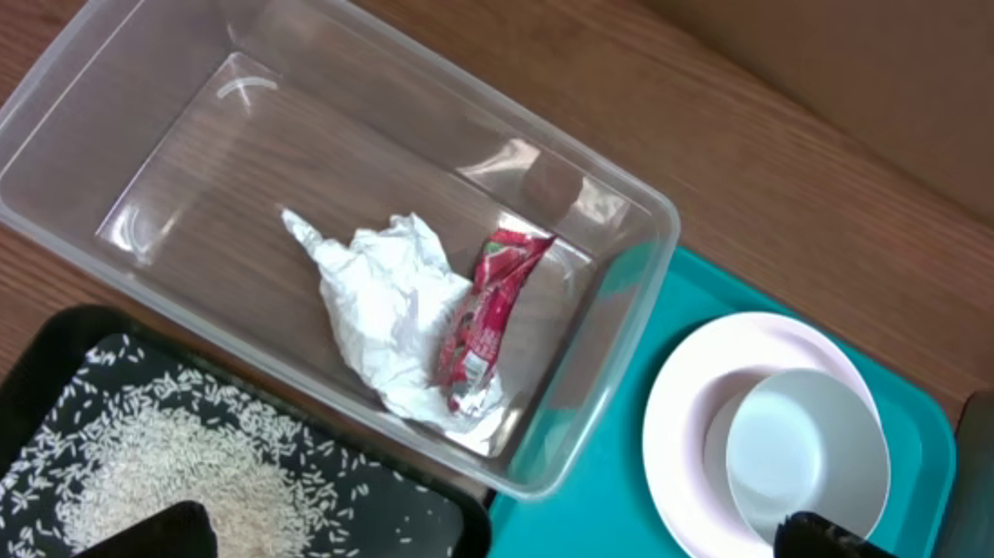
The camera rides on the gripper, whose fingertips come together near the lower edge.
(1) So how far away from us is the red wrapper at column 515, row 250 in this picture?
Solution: roughly 39.6 cm
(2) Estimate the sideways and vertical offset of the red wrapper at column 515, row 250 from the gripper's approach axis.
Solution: right: 1.2 cm and down: 5.5 cm
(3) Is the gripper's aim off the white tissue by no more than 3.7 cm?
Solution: no
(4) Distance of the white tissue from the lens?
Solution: roughly 34.6 cm
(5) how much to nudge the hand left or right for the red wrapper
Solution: right: 1.2 cm
